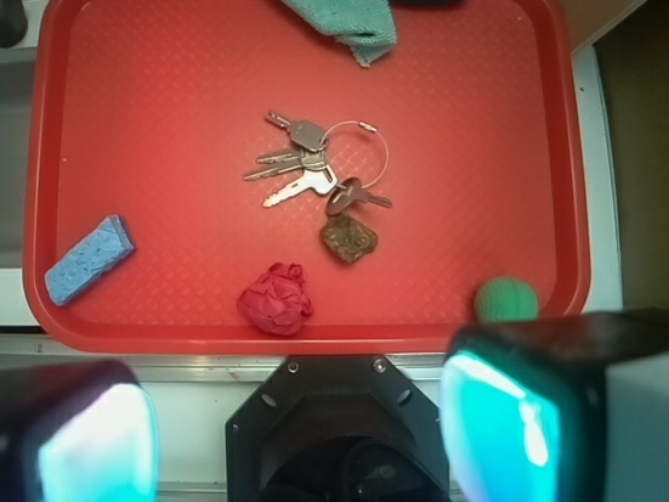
(1) Find a red tray. Give the pixel, then the depth in inches.
Solution: (176, 80), 11.6 in
(2) Distance of the point at (536, 52) from the lens? Tell me briefly.
Solution: Approximately 12.8 in.
(3) i need the depth for the blue sponge
Tell me briefly.
Solution: Somewhere near 10.2 in.
